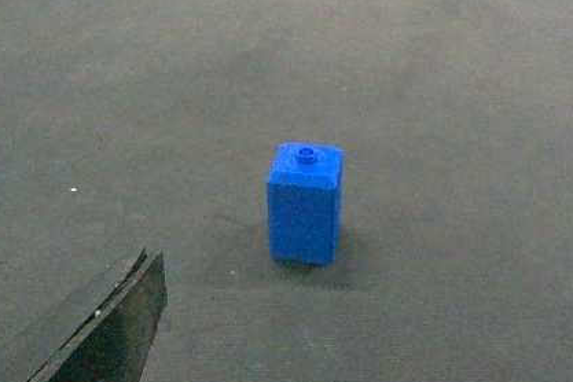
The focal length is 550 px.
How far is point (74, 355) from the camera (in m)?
0.073
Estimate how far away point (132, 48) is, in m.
0.710
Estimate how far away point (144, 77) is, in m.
0.638
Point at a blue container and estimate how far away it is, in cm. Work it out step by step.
Pixel: (305, 171)
Opposite edges: (301, 262), (306, 142)
Apparent size = √((306 − 301)² + (262 − 142)²) = 120 px
Real size ≈ 8.4 cm
Distance from the camera = focal length × real size ÷ apparent size = 550 × 8.4 ÷ 120 = 38.5 cm
